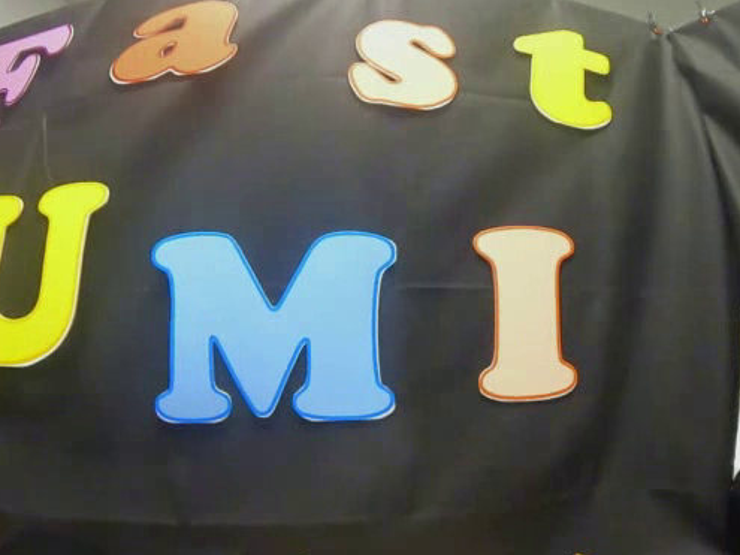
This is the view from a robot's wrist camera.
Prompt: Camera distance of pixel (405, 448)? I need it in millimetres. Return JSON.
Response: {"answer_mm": 662}

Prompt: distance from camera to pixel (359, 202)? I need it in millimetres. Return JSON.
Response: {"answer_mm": 719}

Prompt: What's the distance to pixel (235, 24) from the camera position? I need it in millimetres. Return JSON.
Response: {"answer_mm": 749}

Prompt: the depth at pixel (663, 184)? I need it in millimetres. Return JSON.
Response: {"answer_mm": 777}

